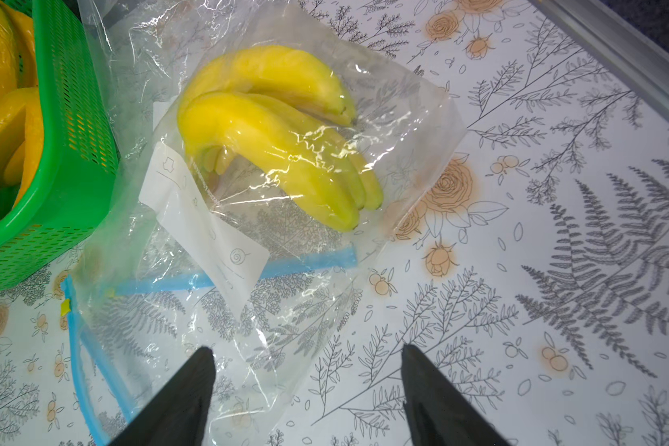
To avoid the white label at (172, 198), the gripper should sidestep right.
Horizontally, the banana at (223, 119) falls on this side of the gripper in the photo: left
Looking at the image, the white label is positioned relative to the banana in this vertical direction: down.
